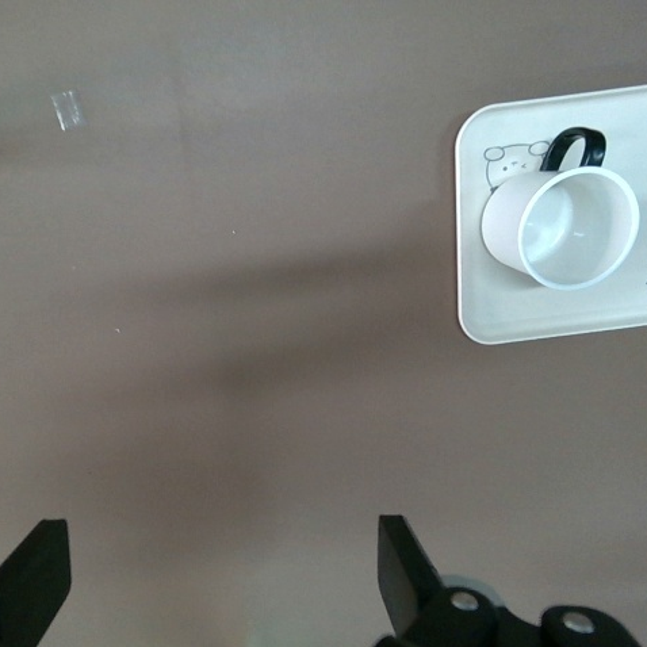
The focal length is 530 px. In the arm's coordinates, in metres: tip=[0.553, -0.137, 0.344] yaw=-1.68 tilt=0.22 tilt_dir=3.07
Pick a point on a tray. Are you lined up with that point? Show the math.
Tray: at (504, 307)
Going straight down, the gripper lands at: (246, 282)
Offset right in the image ≈ 0.250 m
Offset up in the image ≈ -0.030 m
Image right, in the arm's axes = (cos(yaw), sin(yaw)) = (cos(-1.68), sin(-1.68)) = (-0.109, -0.994)
Image up, in the arm's axes = (-sin(yaw), cos(yaw)) = (0.994, -0.109)
Move = offset right × image right + offset up × image up = 0.250 × (-0.109, -0.994) + (-0.030) × (0.994, -0.109) = (-0.057, -0.245) m
New position = tip + move = (0.553, -0.137) + (-0.057, -0.245) = (0.496, -0.382) m
Length of the move = √((-0.057)² + (-0.245)²) = 0.252 m
Lined up (within 0.02 m)? 0.252 ≥ 0.02, so no
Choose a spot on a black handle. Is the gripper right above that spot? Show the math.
Black handle: at (594, 141)
Going straight down, the gripper lands at: (246, 282)
Offset right in the image ≈ 0.273 m
Offset up in the image ≈ 0.121 m
Image right, in the arm's axes = (cos(yaw), sin(yaw)) = (cos(-1.68), sin(-1.68)) = (-0.109, -0.994)
Image up, in the arm's axes = (-sin(yaw), cos(yaw)) = (0.994, -0.109)
Move = offset right × image right + offset up × image up = 0.273 × (-0.109, -0.994) + 0.121 × (0.994, -0.109) = (0.091, -0.285) m
New position = tip + move = (0.553, -0.137) + (0.091, -0.285) = (0.644, -0.422) m
Length of the move = √(0.091² + (-0.285)²) = 0.299 m
Lined up (within 0.02 m)? 0.299 ≥ 0.02, so no
